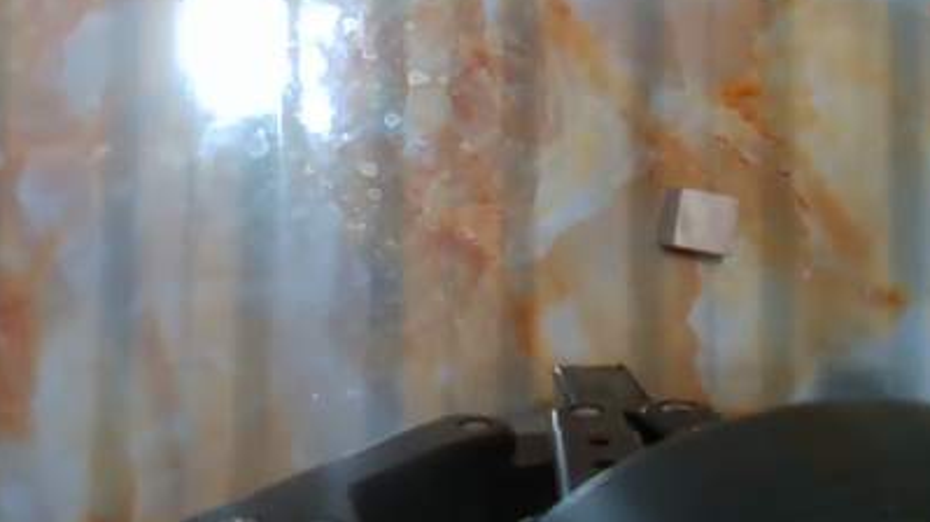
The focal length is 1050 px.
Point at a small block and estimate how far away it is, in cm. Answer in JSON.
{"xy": [700, 213], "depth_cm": 34.8}
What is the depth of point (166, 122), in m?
0.361
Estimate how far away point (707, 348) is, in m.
0.365
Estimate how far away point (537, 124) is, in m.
0.367
